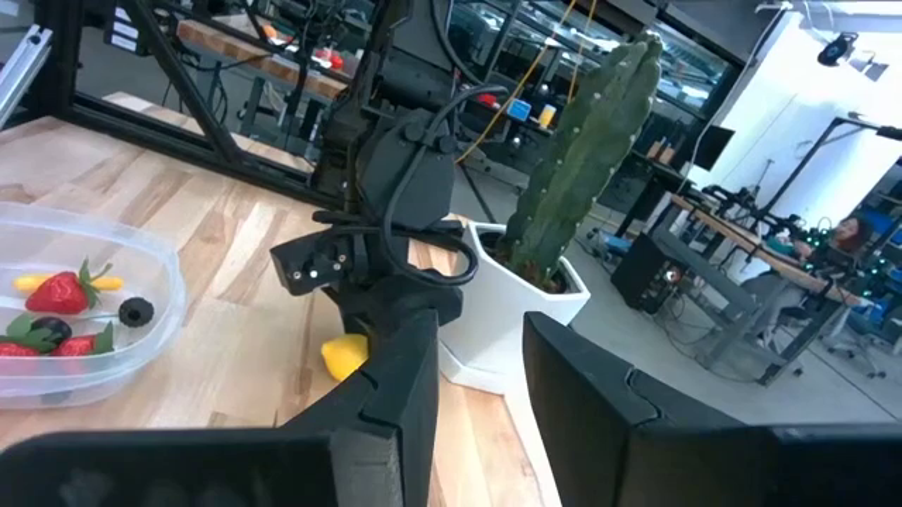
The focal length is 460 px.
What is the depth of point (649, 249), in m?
3.530
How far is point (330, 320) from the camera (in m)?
0.480
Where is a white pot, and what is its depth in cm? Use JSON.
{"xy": [481, 340], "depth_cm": 45.9}
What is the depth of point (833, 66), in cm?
423.6
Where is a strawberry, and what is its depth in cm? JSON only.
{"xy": [64, 296], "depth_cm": 32.1}
